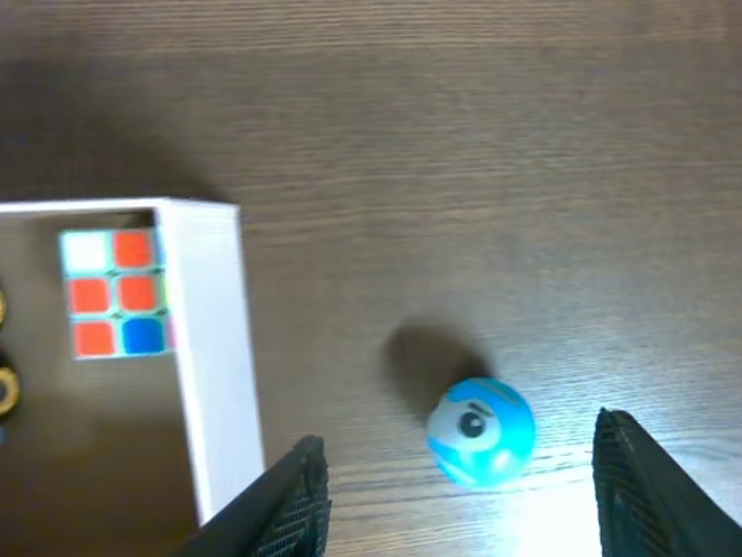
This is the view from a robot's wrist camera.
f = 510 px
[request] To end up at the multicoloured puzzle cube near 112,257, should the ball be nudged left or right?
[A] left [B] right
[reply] A
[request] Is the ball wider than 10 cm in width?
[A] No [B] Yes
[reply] A
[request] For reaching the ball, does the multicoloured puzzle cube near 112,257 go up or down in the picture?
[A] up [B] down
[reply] B
